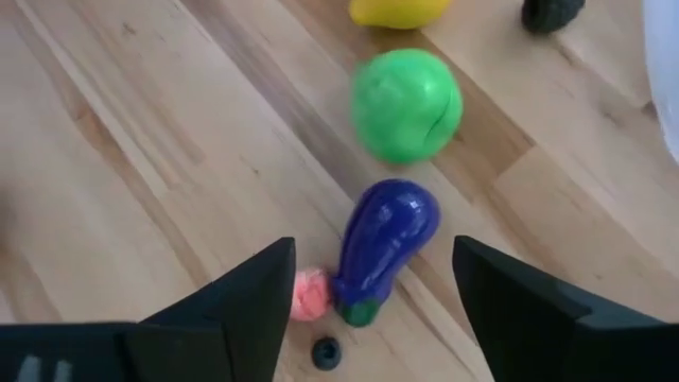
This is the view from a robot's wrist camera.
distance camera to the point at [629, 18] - 0.164 m
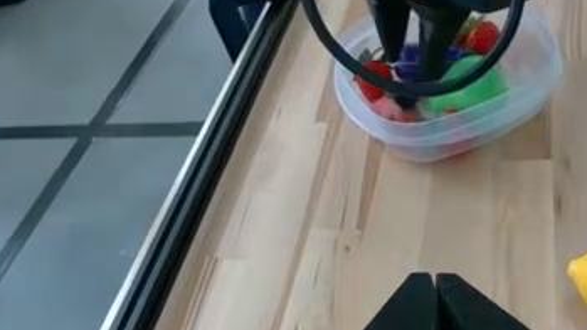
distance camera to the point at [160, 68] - 2.615 m
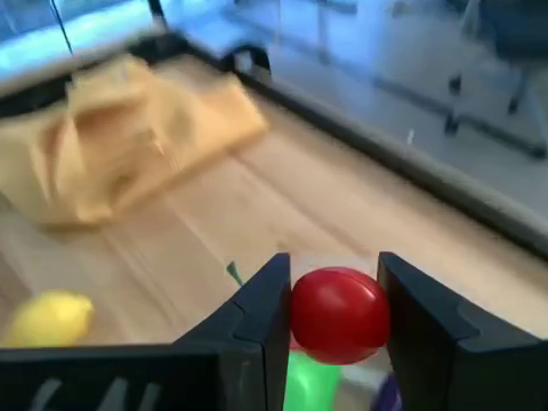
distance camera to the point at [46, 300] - 0.283 m
